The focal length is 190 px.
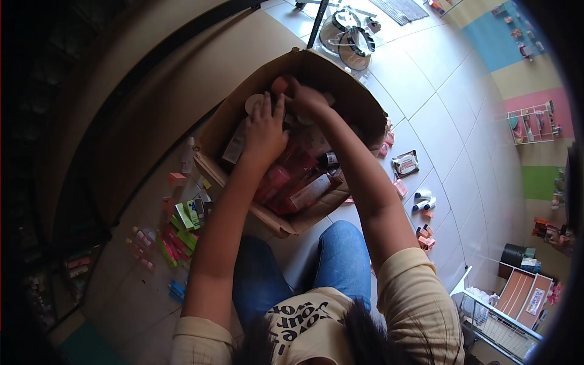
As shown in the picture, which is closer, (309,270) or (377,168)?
(377,168)

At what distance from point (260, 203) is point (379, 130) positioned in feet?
1.111

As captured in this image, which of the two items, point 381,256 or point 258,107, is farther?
point 258,107

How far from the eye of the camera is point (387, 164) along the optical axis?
0.720 m

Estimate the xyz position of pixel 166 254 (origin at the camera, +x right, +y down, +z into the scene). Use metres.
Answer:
(-0.517, 0.269, 0.600)

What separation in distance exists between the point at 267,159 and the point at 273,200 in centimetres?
19.0

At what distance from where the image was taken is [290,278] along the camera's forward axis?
69.9cm

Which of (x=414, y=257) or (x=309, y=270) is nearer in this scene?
(x=414, y=257)

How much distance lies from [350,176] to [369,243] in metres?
0.121

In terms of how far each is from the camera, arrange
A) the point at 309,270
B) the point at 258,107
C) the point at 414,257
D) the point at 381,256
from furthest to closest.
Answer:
the point at 309,270 → the point at 258,107 → the point at 381,256 → the point at 414,257

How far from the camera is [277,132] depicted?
348 mm

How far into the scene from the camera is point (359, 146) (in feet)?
1.040

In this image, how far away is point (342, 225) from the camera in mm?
618

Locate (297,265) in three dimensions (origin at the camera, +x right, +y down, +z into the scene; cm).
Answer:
(1.8, 30.7, 70.3)

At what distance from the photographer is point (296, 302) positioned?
12.39 inches

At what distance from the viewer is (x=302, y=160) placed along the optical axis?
1.583ft

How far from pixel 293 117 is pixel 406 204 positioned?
0.657 metres

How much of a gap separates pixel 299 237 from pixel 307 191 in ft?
1.039

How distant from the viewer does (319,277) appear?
528mm

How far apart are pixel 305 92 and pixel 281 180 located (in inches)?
8.30

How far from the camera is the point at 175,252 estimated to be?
62.1 cm

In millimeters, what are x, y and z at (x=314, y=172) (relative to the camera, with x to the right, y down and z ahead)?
(56, -43, 493)

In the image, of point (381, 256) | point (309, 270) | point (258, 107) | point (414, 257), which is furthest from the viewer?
point (309, 270)
